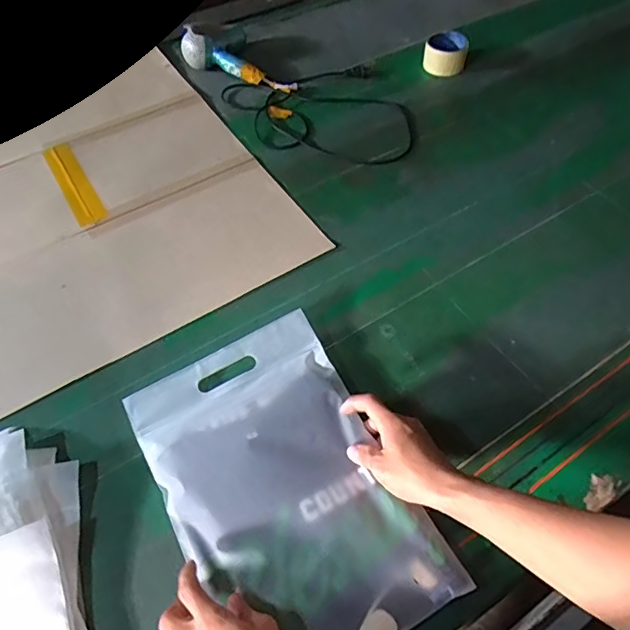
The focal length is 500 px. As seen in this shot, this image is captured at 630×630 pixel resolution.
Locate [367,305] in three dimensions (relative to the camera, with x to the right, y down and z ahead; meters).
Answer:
(0.073, -0.013, 0.697)

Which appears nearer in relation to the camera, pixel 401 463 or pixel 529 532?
pixel 529 532

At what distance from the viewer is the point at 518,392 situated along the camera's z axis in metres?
0.617

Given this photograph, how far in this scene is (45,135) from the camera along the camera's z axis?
0.928 metres

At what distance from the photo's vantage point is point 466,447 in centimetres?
58.5

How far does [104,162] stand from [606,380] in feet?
2.808

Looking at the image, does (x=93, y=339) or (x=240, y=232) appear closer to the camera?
(x=93, y=339)

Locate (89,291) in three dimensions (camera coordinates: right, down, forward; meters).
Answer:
(-0.328, -0.034, 0.730)

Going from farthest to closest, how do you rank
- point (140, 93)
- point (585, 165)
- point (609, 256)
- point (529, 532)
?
point (140, 93) → point (585, 165) → point (609, 256) → point (529, 532)

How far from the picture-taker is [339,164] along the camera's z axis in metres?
0.867

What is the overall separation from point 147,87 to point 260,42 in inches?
10.40

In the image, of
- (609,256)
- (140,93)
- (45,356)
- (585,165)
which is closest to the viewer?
(45,356)

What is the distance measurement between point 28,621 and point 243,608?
0.202 meters

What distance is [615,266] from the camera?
2.394 feet

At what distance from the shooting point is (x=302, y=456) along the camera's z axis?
56.1 cm

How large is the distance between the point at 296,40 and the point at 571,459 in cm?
97.0

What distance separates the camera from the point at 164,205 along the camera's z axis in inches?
32.16

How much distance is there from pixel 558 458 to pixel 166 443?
452mm

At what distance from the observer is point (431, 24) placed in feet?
3.614

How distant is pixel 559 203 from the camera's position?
792mm

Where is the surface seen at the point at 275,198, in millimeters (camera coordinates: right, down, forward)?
(-64, -190, 819)

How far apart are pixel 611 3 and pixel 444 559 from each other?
1.385 metres

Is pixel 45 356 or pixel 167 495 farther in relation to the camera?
pixel 45 356
